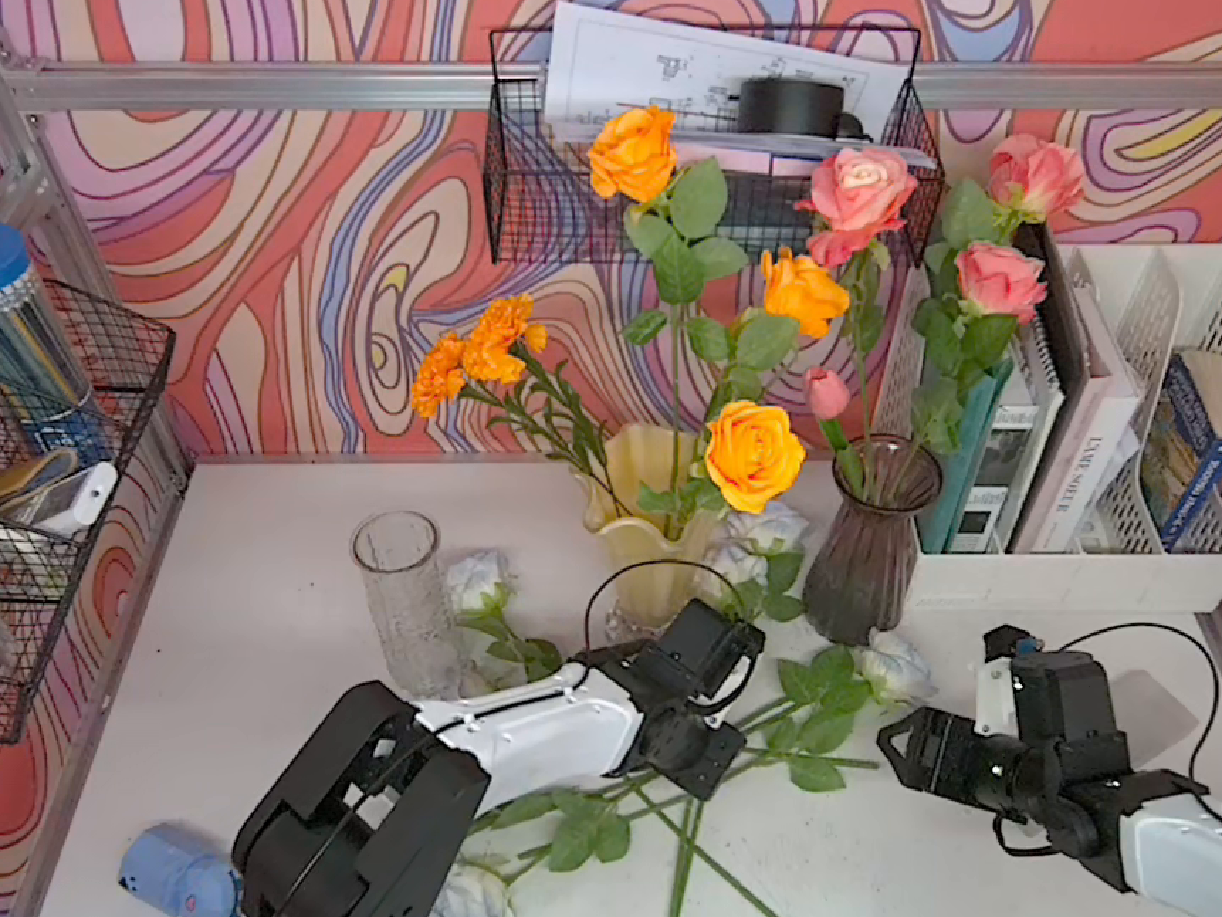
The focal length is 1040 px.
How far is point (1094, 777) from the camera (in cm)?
71.2
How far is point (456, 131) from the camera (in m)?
0.971
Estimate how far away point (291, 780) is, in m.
0.542
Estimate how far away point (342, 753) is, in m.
0.538
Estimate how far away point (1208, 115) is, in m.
0.960
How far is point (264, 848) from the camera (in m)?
0.534
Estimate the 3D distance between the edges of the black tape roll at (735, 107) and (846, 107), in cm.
8.9
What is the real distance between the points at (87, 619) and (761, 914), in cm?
73.8
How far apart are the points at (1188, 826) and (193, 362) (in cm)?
104.9
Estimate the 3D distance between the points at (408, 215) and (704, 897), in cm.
70.9
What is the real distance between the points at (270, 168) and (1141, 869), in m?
0.931
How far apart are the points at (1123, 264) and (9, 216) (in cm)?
104.5
